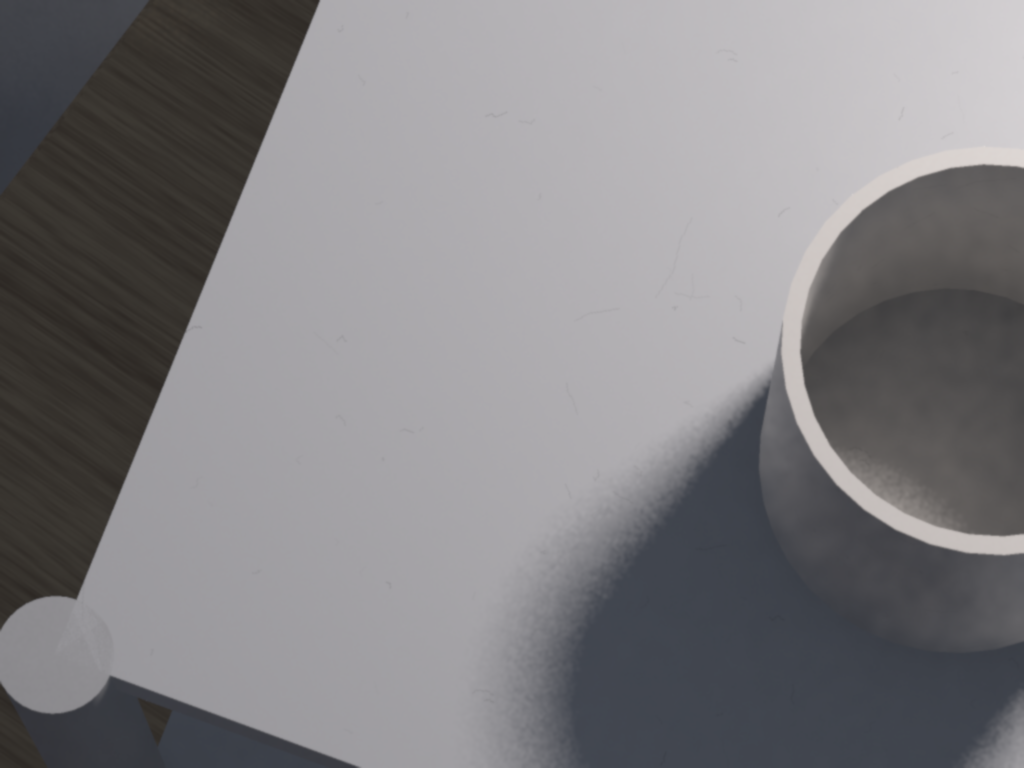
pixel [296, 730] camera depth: 805 mm
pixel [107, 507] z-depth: 1326 mm
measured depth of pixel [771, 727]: 805 mm
